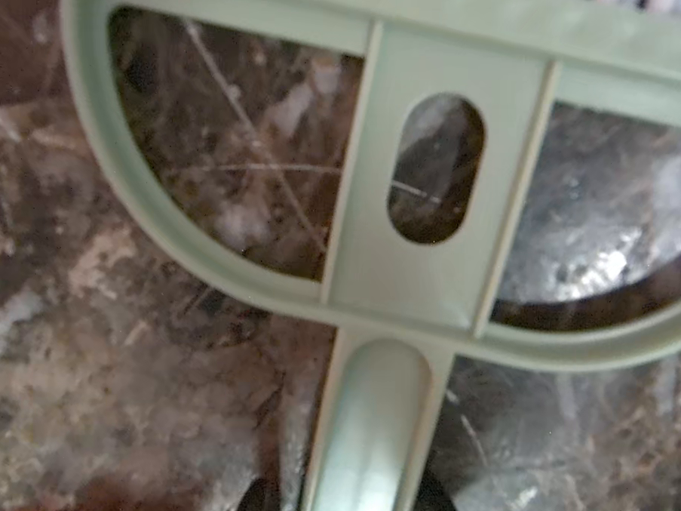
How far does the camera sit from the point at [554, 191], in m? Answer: around 0.077 meters
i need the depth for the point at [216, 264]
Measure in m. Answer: around 0.079 meters
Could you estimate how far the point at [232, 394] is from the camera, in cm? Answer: around 9.5 centimeters
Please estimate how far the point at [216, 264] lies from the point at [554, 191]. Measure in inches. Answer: around 2.1 inches
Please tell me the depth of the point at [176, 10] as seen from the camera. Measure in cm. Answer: around 6.8 centimeters
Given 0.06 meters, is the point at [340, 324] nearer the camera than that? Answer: no
